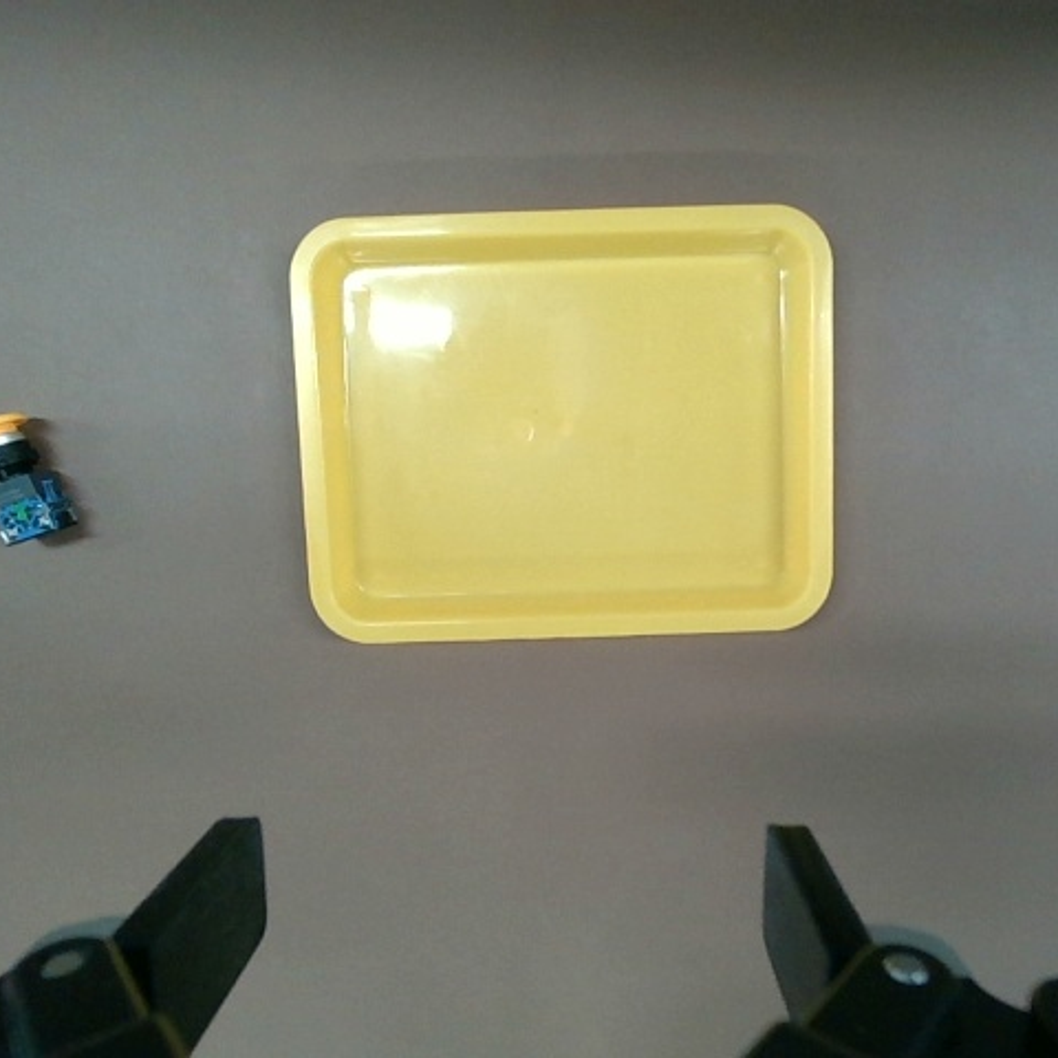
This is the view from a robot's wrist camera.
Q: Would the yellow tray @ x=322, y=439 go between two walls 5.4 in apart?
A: nope
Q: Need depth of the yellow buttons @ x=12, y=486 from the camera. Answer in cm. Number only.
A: 53.7
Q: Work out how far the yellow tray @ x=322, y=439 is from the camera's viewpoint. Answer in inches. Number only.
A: 21.1
